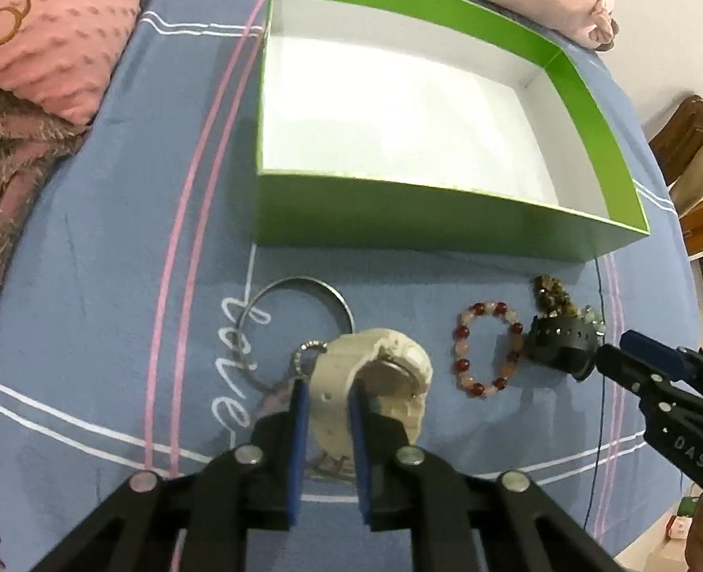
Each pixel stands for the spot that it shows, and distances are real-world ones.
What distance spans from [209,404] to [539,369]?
20.5 cm

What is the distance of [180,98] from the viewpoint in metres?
0.184

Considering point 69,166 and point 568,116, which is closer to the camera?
point 69,166

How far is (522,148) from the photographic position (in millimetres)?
256

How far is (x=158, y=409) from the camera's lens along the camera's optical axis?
0.140 m

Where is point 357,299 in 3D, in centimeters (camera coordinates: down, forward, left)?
(0.7, 18.2, -0.3)

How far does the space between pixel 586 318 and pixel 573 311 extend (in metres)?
0.014

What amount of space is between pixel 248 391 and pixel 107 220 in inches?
4.85

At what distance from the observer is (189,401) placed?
146 millimetres

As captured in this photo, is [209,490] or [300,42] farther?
[300,42]

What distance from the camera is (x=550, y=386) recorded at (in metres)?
0.204

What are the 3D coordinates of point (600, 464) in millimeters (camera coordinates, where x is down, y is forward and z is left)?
(145, 204, -216)

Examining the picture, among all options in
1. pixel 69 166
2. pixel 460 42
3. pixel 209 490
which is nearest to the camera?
pixel 209 490

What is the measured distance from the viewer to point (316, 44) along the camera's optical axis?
0.225 meters

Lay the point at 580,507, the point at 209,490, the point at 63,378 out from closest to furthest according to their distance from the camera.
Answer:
1. the point at 209,490
2. the point at 63,378
3. the point at 580,507

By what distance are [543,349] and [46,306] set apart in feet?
0.948

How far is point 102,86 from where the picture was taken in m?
0.155

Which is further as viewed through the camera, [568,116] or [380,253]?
[568,116]

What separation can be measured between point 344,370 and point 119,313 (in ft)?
0.396

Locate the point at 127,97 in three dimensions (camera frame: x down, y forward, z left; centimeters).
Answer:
(-13.2, 17.2, 14.9)

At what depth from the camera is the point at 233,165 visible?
0.599 ft

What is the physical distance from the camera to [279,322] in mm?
168

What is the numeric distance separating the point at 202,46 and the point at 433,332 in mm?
267
